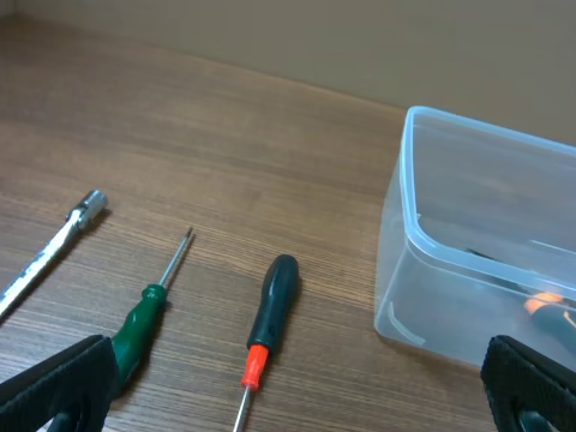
Depth estimate for the spot at pixel column 13, row 291, please. (Unit: centimeters) A rough figure will do.
Answer:
Seen from the camera, the spot at pixel column 13, row 291 lies at a depth of 24 cm.
The spot at pixel column 412, row 90 or the spot at pixel column 137, row 174: which one is nearer the camera?
Answer:
From the camera's viewpoint, the closer of the spot at pixel column 412, row 90 and the spot at pixel column 137, row 174 is the spot at pixel column 137, row 174.
Which is closer to the camera if you compare the spot at pixel column 259, row 405 and the spot at pixel column 226, row 139?
Answer:
Of the spot at pixel column 259, row 405 and the spot at pixel column 226, row 139, the shallower in depth is the spot at pixel column 259, row 405.
Kindly provide the distance between the spot at pixel column 231, row 17 and the spot at pixel column 13, row 291. (Unit: centimeters) A rough figure will do.
Answer:
As the crow flies, the spot at pixel column 231, row 17 to the spot at pixel column 13, row 291 is 46 cm.
Depth estimate for the spot at pixel column 490, row 373, please. (Unit: centimeters) A rough figure will do.
Answer:
The z-distance from the camera to the spot at pixel column 490, row 373 is 9 cm.
How far back from the lens is the spot at pixel column 231, row 17 (centimeters)? A rough figure will do.
Answer:
The spot at pixel column 231, row 17 is at a depth of 55 cm.
